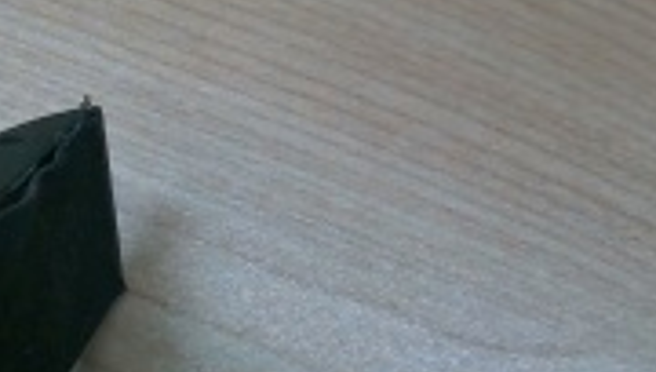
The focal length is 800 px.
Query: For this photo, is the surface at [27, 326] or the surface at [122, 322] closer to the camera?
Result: the surface at [27, 326]
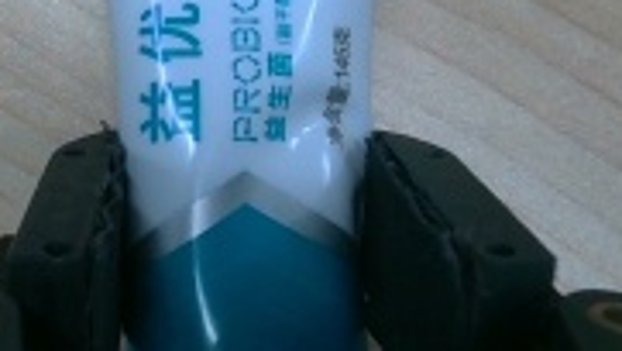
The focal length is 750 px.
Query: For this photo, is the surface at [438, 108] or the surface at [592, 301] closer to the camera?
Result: the surface at [592, 301]
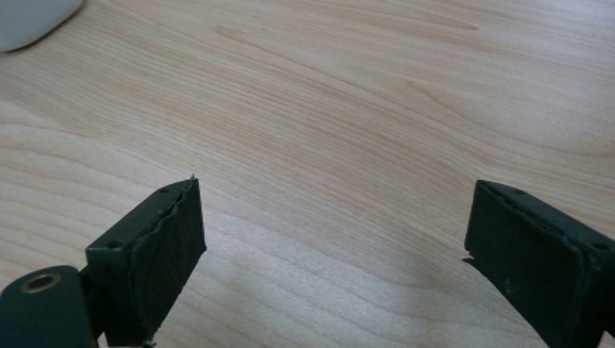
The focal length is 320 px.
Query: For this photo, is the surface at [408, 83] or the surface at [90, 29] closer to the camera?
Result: the surface at [408, 83]
